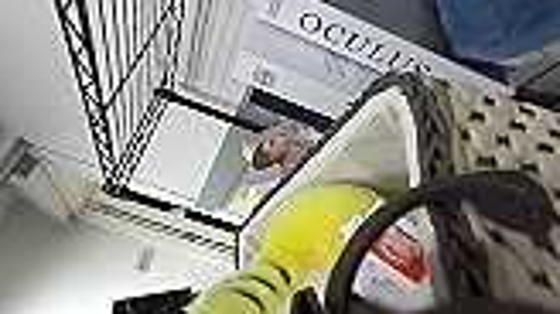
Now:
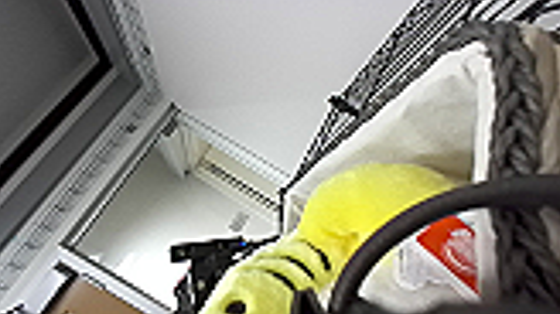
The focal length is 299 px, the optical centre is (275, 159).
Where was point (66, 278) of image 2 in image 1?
out of view
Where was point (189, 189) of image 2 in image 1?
[83, 237]
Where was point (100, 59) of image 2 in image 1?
out of view
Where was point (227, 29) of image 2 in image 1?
[35, 35]
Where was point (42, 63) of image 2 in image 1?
out of view
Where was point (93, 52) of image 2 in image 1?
out of view
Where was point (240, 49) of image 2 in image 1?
[60, 57]
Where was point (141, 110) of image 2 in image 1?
out of view
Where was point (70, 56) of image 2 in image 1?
out of view
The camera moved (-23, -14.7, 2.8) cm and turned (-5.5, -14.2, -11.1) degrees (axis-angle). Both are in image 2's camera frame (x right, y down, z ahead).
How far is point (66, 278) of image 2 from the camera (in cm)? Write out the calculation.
Same point in image 1: out of view, so can't triangulate
Depth by eye ≈ 130.2 cm
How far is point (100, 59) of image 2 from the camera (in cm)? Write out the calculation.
Same point in image 1: out of view, so can't triangulate
Depth by eye ≈ 159.6 cm
